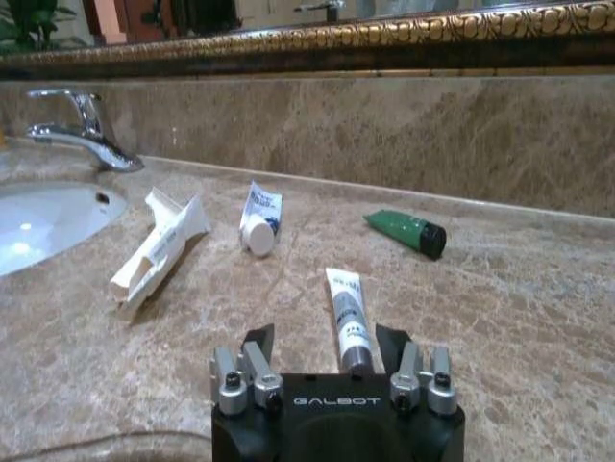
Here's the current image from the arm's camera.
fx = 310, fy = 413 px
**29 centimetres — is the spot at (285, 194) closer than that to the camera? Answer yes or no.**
No

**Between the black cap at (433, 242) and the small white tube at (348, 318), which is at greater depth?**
It's the black cap.

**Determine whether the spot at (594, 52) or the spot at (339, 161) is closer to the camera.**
I'd say the spot at (594, 52).

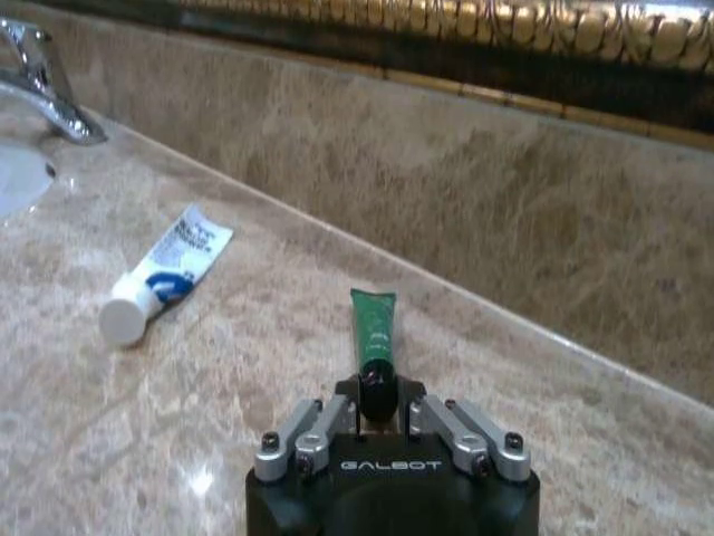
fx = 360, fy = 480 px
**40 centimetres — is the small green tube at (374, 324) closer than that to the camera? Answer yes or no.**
Yes

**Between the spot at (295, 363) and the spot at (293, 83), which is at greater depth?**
It's the spot at (293, 83).

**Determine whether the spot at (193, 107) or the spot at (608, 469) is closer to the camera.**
I'd say the spot at (608, 469).

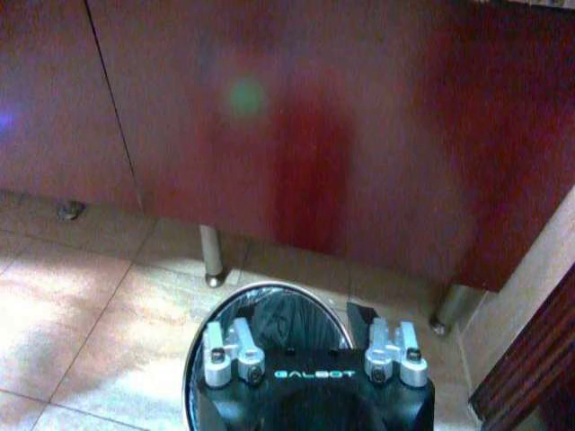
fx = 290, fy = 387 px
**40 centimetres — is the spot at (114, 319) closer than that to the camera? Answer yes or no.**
No

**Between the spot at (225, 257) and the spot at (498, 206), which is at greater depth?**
It's the spot at (225, 257).

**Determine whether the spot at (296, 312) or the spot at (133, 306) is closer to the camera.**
I'd say the spot at (296, 312).

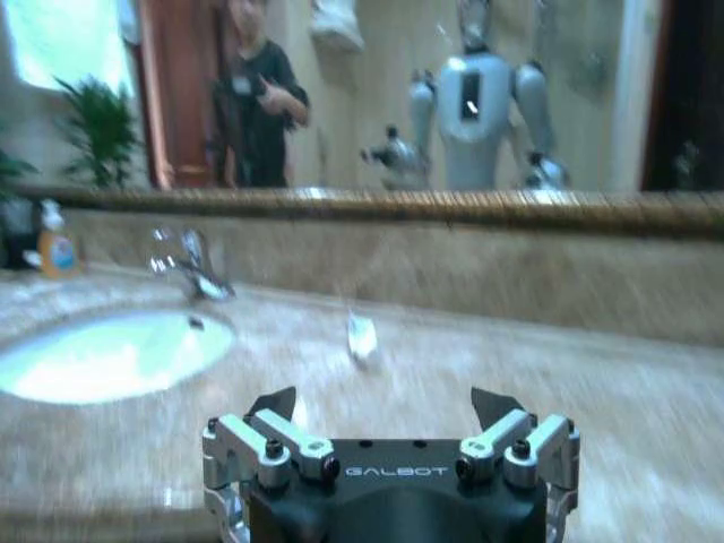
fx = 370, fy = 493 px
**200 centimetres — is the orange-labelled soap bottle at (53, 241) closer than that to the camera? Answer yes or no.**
Yes

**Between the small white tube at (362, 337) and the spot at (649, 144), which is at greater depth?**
It's the spot at (649, 144).

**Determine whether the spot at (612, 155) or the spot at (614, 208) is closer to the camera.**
I'd say the spot at (614, 208).

